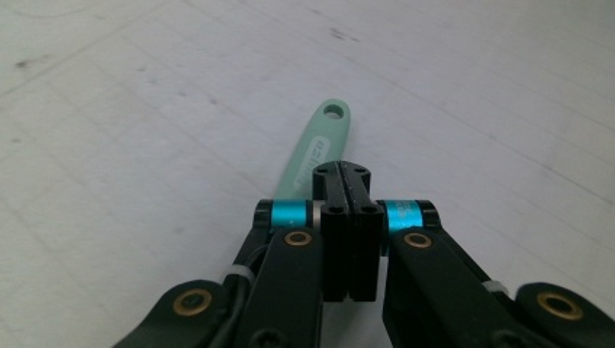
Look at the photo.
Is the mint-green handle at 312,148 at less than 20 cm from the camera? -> Yep.
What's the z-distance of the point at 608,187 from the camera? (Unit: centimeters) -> 12.5 cm.
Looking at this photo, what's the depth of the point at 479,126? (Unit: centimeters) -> 13.7 cm.
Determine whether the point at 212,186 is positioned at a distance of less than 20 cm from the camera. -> Yep.
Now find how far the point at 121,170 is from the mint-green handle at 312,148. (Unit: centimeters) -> 7.3 cm.
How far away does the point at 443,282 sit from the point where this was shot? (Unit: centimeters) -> 5.5 cm.
